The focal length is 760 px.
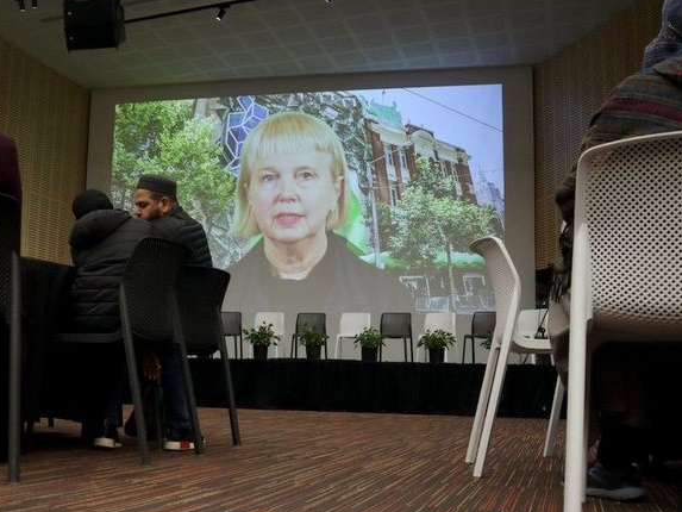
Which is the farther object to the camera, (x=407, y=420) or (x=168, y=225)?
(x=407, y=420)

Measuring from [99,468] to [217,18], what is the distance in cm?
615

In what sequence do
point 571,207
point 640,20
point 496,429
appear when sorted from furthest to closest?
point 640,20, point 496,429, point 571,207

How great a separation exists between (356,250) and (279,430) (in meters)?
5.23

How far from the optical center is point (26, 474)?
1.92m

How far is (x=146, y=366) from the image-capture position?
9.33ft

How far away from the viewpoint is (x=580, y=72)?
333 inches

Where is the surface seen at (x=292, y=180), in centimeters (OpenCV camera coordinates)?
(-59, -92, 917)

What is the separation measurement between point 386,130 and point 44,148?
14.1 ft

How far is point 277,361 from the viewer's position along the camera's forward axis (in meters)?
6.40

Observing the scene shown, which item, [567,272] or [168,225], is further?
[168,225]

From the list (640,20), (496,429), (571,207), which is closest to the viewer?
(571,207)

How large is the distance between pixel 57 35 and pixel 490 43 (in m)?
4.93

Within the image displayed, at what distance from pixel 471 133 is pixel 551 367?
383 cm

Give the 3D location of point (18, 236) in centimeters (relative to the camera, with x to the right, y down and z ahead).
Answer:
(-86, -5, 199)

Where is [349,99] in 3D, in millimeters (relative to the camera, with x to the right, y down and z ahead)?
(100, -1933, 9376)

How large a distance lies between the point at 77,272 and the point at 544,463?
5.85ft

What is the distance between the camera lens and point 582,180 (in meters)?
1.52

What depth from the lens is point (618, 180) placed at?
4.96 ft

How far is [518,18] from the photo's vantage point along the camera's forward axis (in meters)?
7.92

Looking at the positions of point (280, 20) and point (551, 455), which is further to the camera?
point (280, 20)

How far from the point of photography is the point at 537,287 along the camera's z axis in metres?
8.44

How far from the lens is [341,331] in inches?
332
